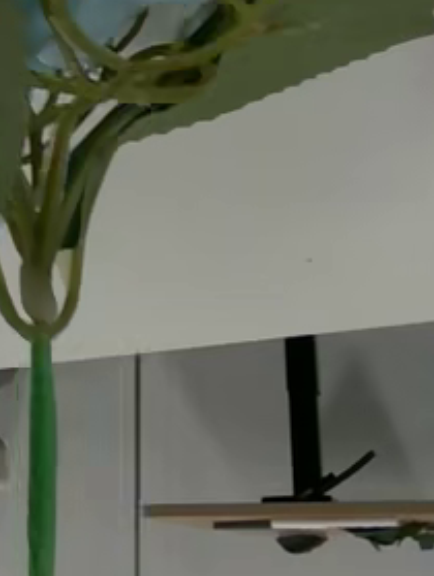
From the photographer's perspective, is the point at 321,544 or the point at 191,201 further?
the point at 321,544

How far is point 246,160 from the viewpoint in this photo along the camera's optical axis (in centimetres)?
27.3

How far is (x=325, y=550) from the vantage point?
1866 mm

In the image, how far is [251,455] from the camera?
6.475 ft

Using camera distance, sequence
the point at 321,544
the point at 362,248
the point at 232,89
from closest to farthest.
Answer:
the point at 232,89 → the point at 362,248 → the point at 321,544

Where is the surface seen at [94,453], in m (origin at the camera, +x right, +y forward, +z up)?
(-0.319, 2.064, -0.430)

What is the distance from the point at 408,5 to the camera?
0.18 meters

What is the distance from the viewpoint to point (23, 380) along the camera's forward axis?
2173mm

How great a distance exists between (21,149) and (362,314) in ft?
1.14

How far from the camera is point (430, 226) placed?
13.11 inches

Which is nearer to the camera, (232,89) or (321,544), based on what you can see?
(232,89)

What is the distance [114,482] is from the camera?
6.643 ft

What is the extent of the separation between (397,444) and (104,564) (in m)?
0.77

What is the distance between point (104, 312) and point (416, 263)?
15.8 cm

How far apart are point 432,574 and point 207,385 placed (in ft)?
2.21

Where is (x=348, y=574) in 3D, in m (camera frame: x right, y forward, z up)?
(0.293, 1.840, -0.650)

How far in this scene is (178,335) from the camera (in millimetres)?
473

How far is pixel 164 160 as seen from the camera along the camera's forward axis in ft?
0.88

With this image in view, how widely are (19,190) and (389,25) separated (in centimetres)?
10.6

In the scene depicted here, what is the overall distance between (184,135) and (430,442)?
1.76 meters

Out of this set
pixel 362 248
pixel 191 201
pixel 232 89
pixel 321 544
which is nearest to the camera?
pixel 232 89

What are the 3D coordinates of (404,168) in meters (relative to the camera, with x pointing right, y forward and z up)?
(0.061, 0.283, 0.040)
